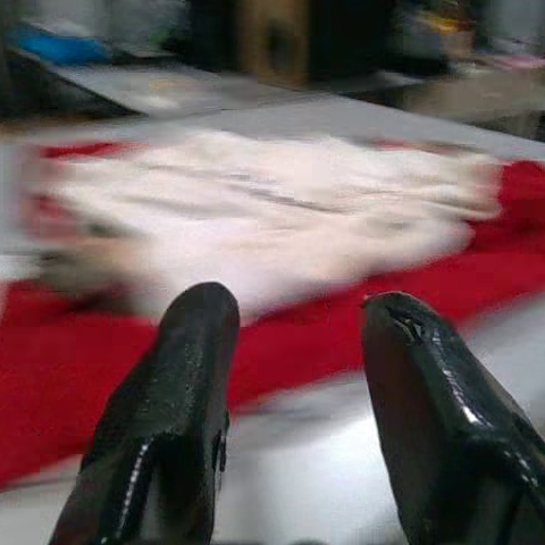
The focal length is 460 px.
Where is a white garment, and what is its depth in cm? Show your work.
Location: (282, 220)
Endpoints: (104, 223), (467, 228)
Apparent span = √((467 − 104)² + (228 − 223)²) = 363 px
Real span ≈ 26.5 cm
Distance from the camera = focal length × real span / apparent span = 460 × 26.5 / 363 = 33.6 cm
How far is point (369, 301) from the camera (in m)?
0.10
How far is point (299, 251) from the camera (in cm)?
30.6
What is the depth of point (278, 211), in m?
0.37
